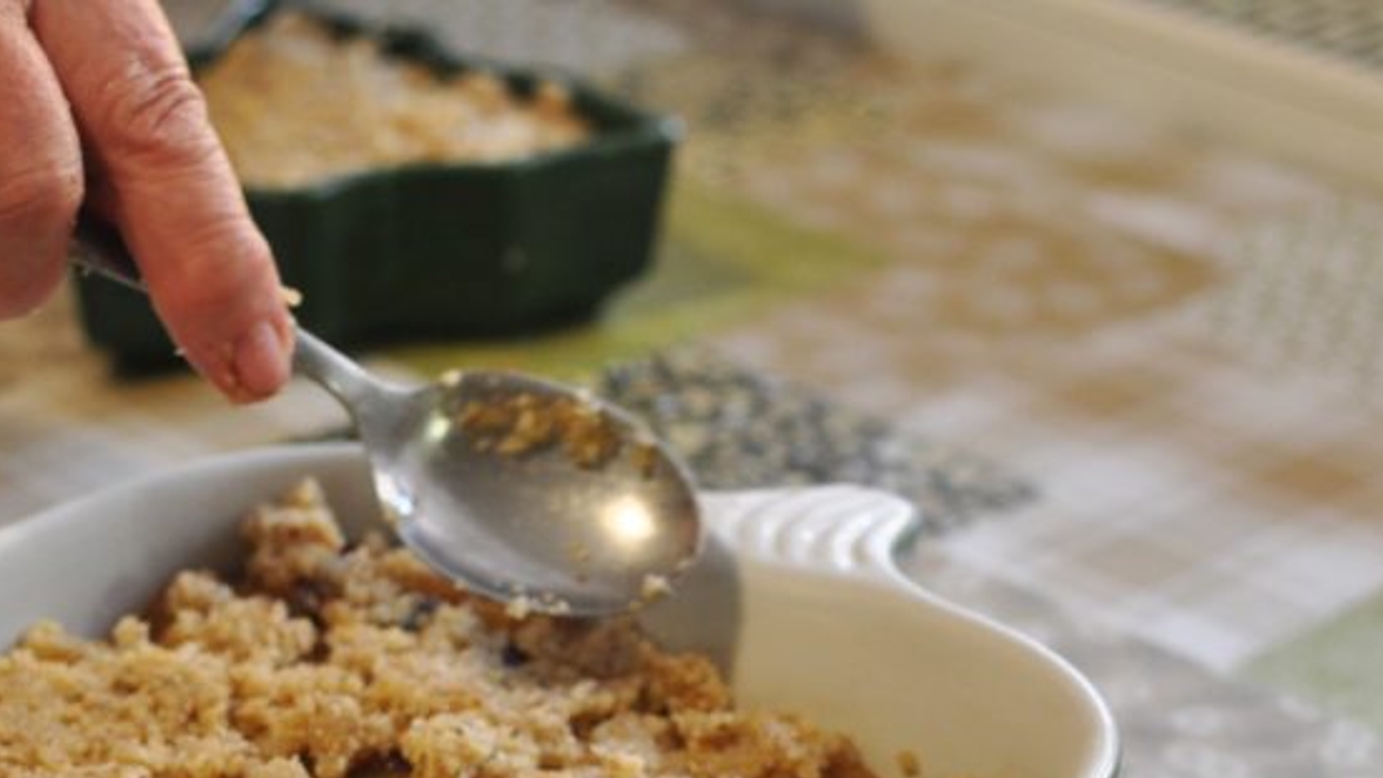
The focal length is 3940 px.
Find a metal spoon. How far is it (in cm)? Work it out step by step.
Location: (503, 475)
Edges: (71, 249), (683, 565)
Apparent span = sqrt((683 - 71)^2 + (565 - 249)^2) = 689 px
Real span: about 11.3 cm
Distance from the camera = focal length * real span / apparent span = 3940 * 11.3 / 689 = 64.6 cm
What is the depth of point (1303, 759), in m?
0.69
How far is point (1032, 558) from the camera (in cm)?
76.0
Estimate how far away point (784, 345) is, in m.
0.85
